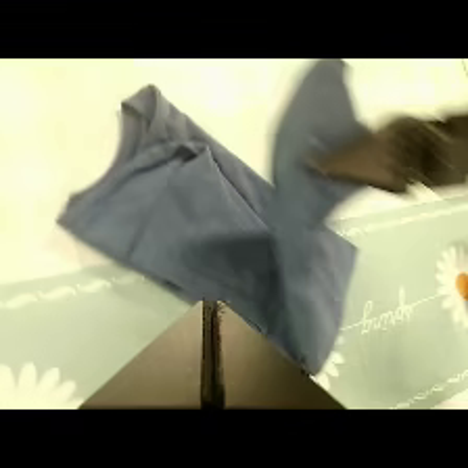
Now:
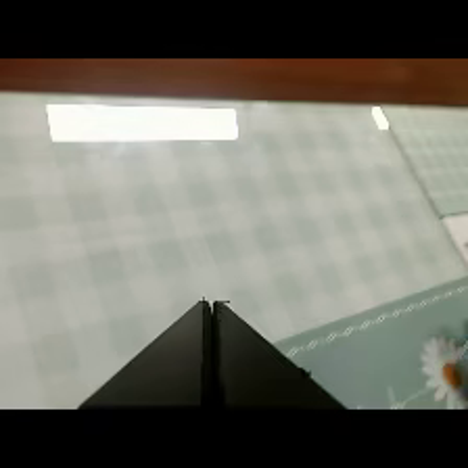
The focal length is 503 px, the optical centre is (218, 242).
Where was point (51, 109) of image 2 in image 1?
out of view
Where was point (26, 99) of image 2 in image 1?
out of view
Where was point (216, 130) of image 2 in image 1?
out of view
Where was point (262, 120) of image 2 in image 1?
out of view
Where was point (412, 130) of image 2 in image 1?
out of view
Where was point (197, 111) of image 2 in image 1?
out of view
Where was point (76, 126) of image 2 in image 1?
out of view
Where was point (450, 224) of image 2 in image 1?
out of view
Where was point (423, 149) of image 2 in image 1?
out of view
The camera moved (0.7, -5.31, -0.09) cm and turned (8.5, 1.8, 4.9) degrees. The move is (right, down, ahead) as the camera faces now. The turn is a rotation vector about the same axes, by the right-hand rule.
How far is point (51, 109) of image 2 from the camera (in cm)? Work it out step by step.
In image 1: out of view, so can't triangulate
Estimated depth ≈ 58.9 cm
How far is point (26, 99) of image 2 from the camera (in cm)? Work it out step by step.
In image 1: out of view, so can't triangulate
Estimated depth ≈ 57.7 cm
